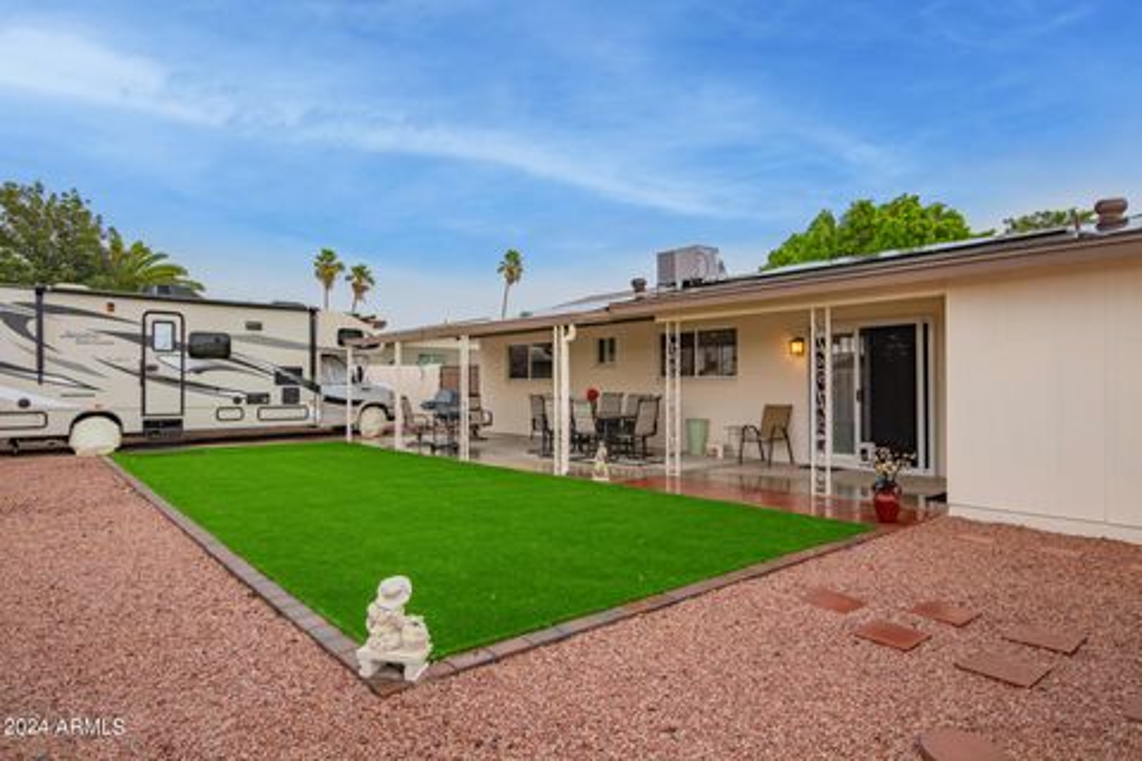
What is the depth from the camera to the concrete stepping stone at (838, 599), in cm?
405.1
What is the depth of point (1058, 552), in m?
5.078
